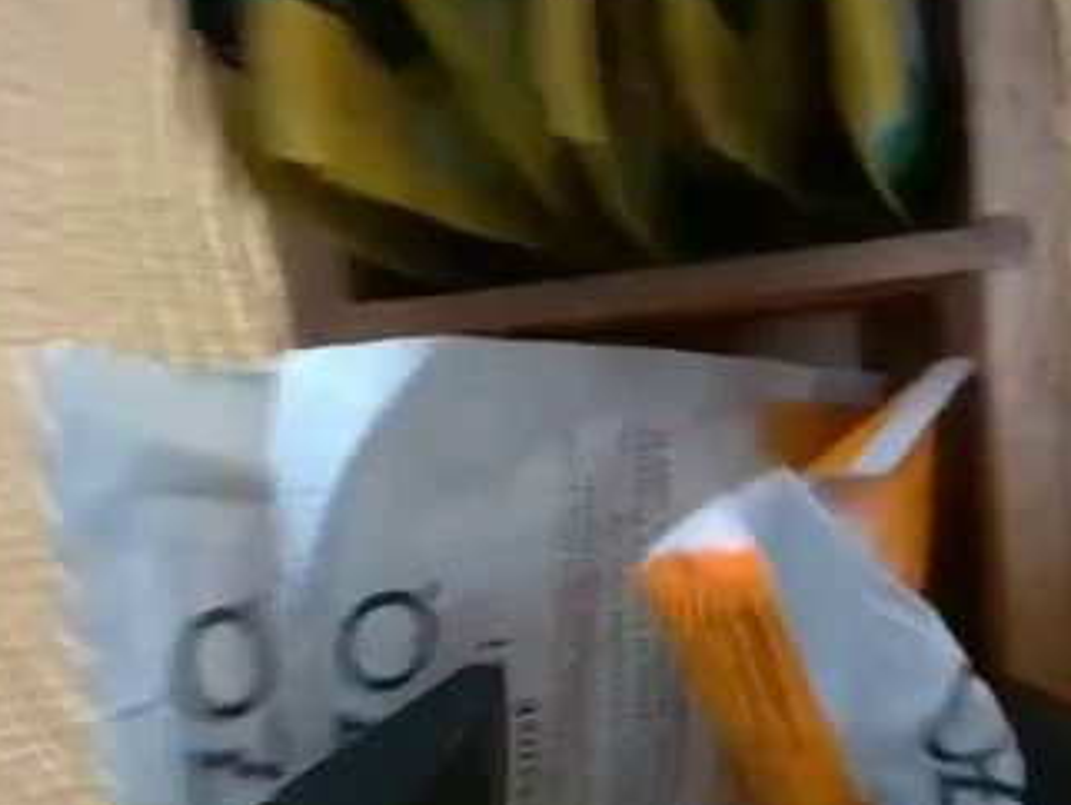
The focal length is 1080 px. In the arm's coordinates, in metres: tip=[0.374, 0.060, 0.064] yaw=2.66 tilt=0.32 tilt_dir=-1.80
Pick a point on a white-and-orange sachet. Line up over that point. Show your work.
White-and-orange sachet: at (849, 706)
Going straight down, the gripper lands at: (757, 721)
Gap right in the image ≈ 0.008 m
Gap up in the image ≈ 0.004 m
Image right, in the arm's axes = (cos(yaw), sin(yaw)) = (cos(2.66), sin(2.66)) = (-0.886, 0.463)
Image up, in the arm's axes = (-sin(yaw), cos(yaw)) = (-0.463, -0.886)
Move = gap right × image right + gap up × image up = 0.008 × (-0.886, 0.463) + 0.004 × (-0.463, -0.886) = (-0.009, 0.000) m
Target = tip + move = (0.374, 0.060) + (-0.009, 0.000) = (0.365, 0.060) m
Length of the move = √((-0.009)² + 0.000²) = 0.009 m
Lined up to begin with (within 0.02 m)? 0.009 < 0.02, so yes
